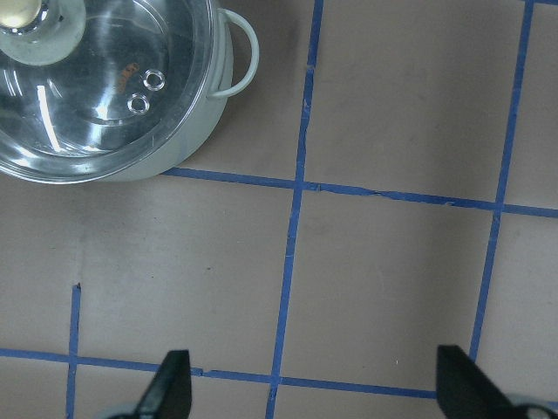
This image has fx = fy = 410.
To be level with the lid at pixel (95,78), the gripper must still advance 0.205 metres.
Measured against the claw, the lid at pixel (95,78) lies left.
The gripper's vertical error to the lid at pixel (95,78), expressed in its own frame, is 0.148 metres up.
